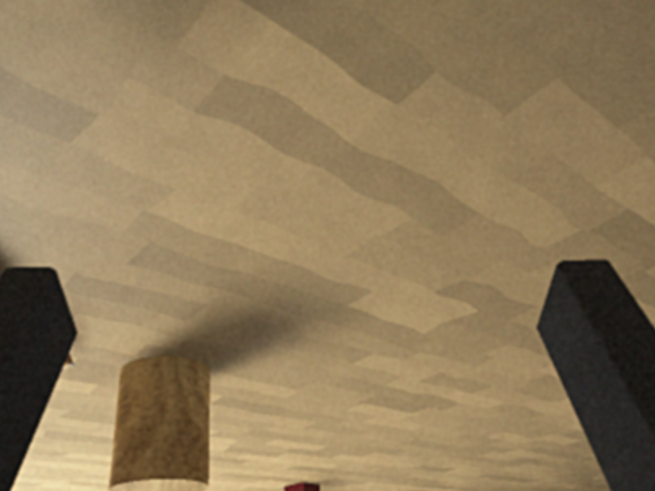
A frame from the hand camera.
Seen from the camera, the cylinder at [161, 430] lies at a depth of 203 mm.
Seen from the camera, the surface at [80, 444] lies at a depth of 310 mm.
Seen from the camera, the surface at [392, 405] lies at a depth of 298 mm.
